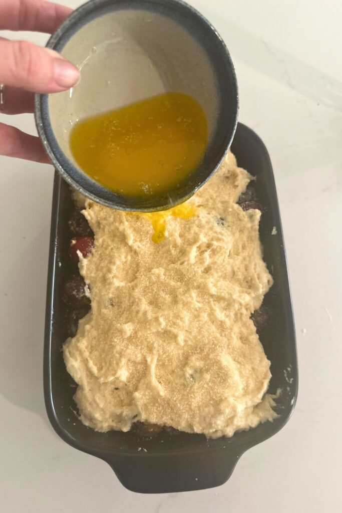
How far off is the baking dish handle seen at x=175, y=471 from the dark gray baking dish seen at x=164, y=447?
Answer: Approximately 1.8 centimetres.
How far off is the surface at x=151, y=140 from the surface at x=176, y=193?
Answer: Approximately 3.6 centimetres.
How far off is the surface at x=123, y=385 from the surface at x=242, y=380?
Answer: Approximately 8.2 centimetres.
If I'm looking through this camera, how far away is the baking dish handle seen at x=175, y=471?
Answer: Around 37.3 centimetres.
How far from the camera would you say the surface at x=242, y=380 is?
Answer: Looks like 39.1 centimetres.
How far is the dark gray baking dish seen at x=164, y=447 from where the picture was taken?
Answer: I'd estimate 38.4 centimetres.
